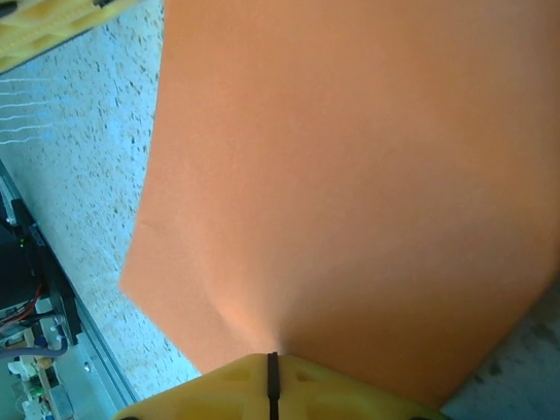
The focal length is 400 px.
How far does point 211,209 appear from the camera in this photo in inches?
4.10

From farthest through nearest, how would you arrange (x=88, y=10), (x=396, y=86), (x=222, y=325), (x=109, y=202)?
(x=109, y=202) → (x=222, y=325) → (x=88, y=10) → (x=396, y=86)

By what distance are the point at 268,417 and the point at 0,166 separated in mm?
628

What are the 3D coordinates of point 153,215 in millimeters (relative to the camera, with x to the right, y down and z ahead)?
(-43, 2, 136)

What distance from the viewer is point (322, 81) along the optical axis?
65 millimetres

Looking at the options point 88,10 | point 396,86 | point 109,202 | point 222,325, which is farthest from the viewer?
point 109,202

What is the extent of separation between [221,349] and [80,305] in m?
0.253

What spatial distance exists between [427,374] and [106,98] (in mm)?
136

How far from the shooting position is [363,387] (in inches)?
2.81

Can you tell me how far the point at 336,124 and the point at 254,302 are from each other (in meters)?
0.052

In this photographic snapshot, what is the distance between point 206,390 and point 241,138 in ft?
0.165

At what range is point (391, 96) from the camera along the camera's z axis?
5.7cm

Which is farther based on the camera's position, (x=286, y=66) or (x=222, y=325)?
(x=222, y=325)

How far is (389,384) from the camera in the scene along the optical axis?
2.78 inches

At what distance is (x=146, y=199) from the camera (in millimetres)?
137

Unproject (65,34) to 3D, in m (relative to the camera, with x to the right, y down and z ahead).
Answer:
(-0.049, -0.040, 0.091)

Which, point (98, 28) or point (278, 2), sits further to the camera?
point (98, 28)

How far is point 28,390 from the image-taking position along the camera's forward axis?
2.012 m

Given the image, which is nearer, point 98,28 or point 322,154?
point 322,154

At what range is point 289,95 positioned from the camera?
7.2 cm

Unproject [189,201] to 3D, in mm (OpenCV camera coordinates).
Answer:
(-25, -2, 112)

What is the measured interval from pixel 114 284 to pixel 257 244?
148 millimetres

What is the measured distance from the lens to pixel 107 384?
32.1 centimetres
